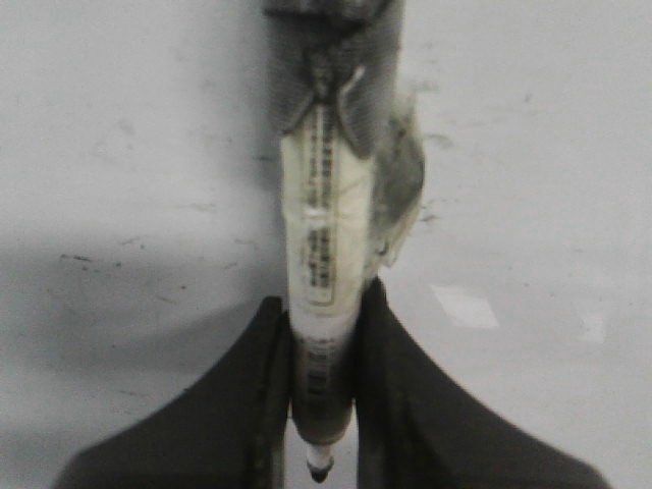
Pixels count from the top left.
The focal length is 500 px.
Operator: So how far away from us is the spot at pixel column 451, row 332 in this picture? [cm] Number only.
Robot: 12.6
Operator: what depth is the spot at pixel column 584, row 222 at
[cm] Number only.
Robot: 11.1
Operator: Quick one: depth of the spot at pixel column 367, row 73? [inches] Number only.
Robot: 2.9
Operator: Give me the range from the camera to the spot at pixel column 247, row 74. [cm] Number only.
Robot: 10.2
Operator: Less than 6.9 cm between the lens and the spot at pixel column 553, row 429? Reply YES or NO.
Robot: NO
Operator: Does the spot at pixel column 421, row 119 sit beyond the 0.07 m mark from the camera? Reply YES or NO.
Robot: YES
